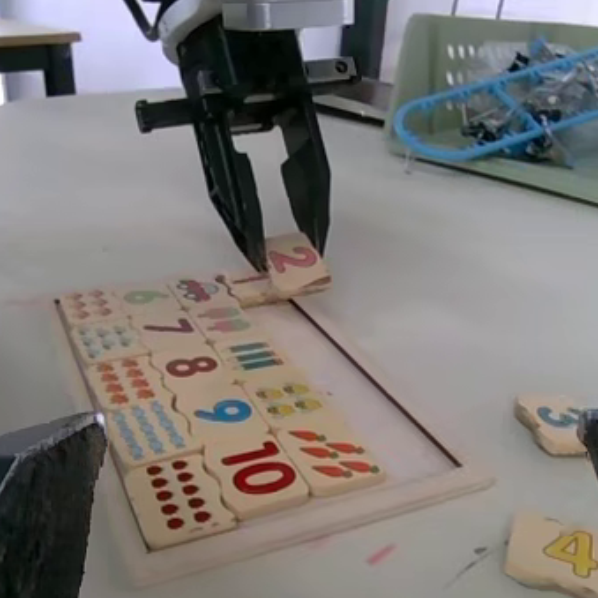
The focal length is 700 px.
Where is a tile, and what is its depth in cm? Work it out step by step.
Pixel: (260, 478)
Edge pixels: (218, 485), (291, 465)
Size in pixels = √((291 - 218)² + (485 - 465)²) = 76 px
True size ≈ 2.6 cm
Depth = focal length · true size / size in pixels = 700 · 2.6 / 76 = 23.9 cm
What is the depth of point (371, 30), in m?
0.980
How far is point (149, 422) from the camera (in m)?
0.258
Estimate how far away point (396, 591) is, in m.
0.199
